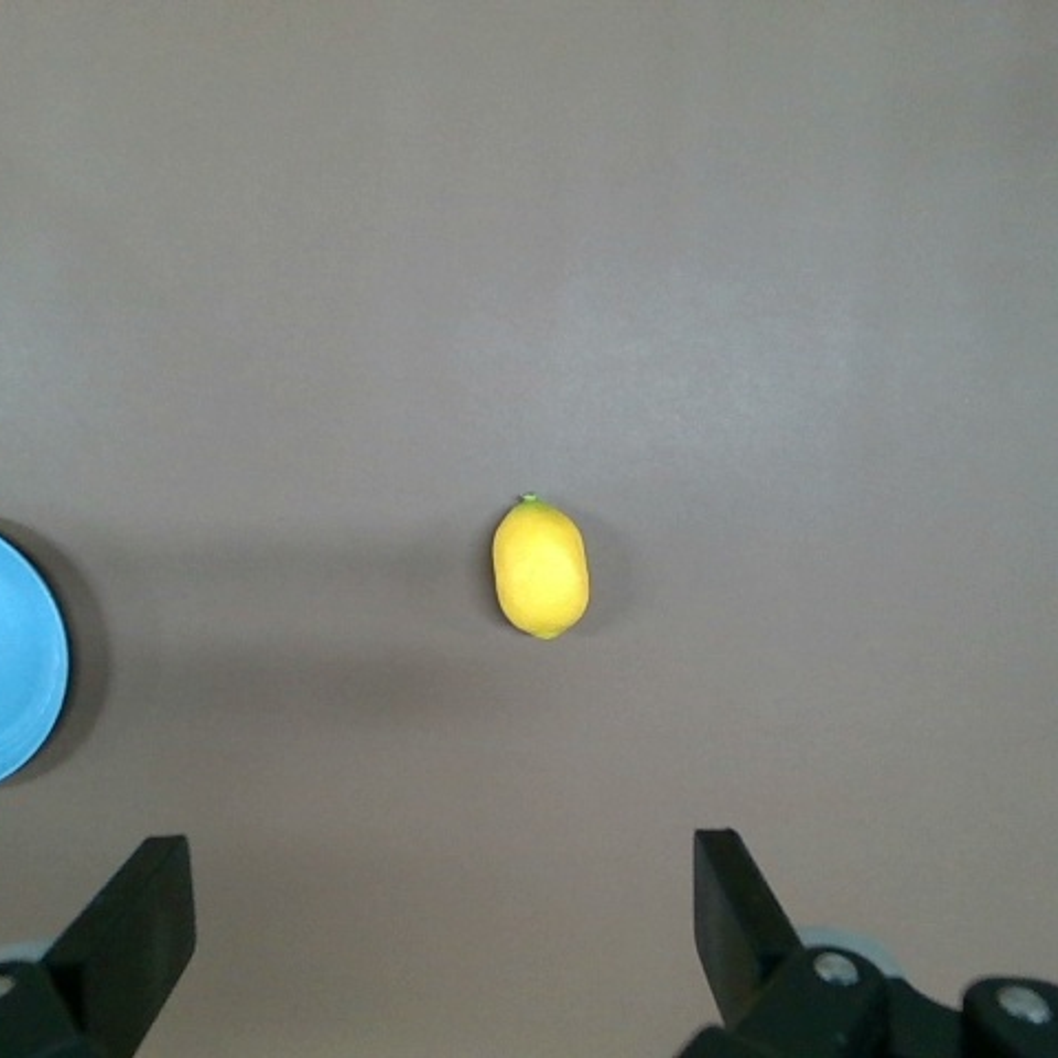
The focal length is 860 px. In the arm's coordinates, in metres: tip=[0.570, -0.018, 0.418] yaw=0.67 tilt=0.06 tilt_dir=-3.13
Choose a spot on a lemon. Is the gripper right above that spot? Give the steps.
Lemon: at (536, 549)
Going straight down, the gripper lands at: (506, 577)
Offset right in the image ≈ 0.019 m
Offset up in the image ≈ 0.019 m
Image right, in the arm's axes = (cos(yaw), sin(yaw)) = (cos(0.67), sin(0.67)) = (0.784, 0.621)
Image up, in the arm's axes = (-sin(yaw), cos(yaw)) = (-0.621, 0.784)
Move = offset right · image right + offset up · image up = 0.019 · (0.784, 0.621) + 0.019 · (-0.621, 0.784) = (0.003, 0.027) m
New position = tip + move = (0.570, -0.018) + (0.003, 0.027) = (0.573, 0.009) m
Length of the move = √(0.003² + 0.027²) = 0.027 m
Lined up (within 0.02 m)? 0.027 ≥ 0.02, so no
